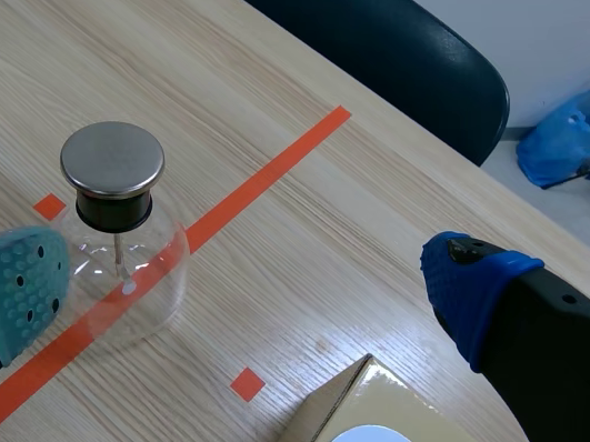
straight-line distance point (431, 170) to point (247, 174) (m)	0.223
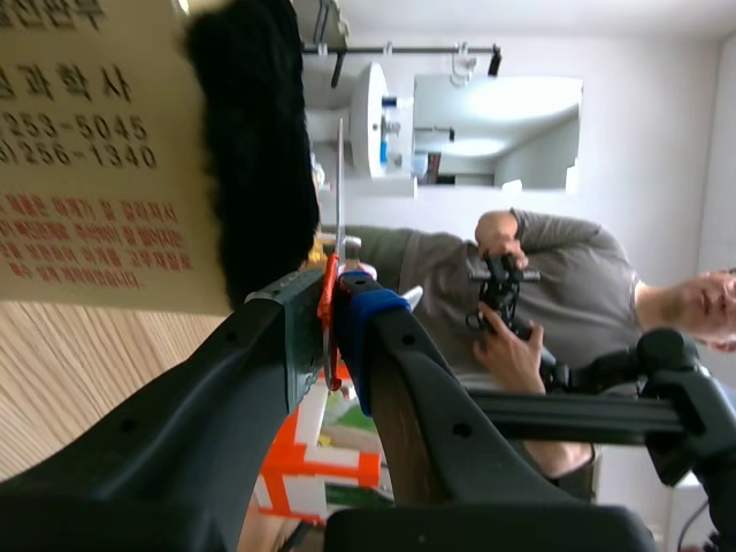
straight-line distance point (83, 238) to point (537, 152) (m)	2.646
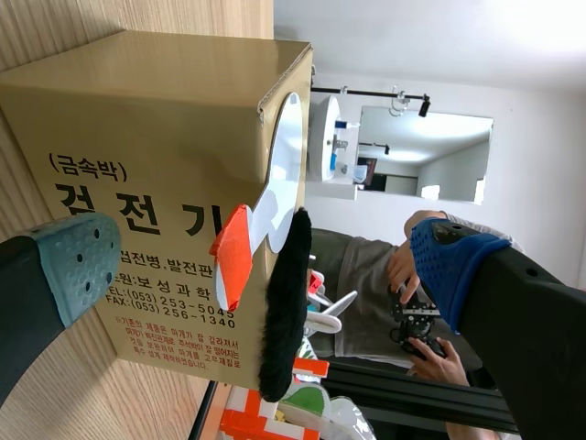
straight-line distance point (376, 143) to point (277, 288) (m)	2.588
